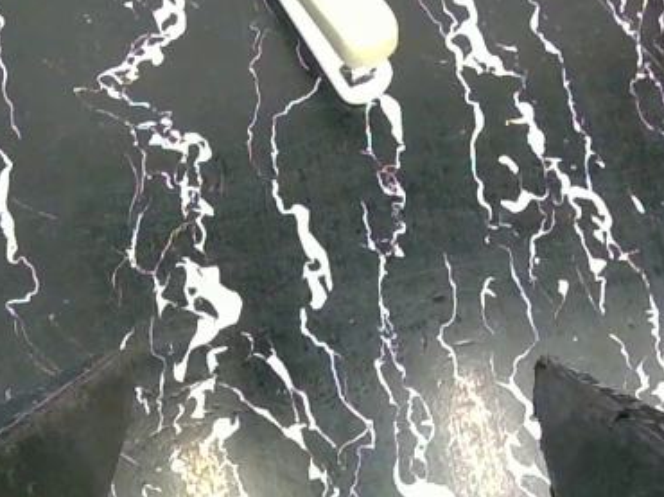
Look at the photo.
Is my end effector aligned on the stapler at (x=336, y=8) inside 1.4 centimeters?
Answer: Nope
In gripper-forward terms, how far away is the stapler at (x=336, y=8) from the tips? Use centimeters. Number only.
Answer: 20.9
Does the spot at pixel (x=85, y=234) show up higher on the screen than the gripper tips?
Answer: Yep
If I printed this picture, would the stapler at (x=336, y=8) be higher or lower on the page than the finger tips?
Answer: Higher
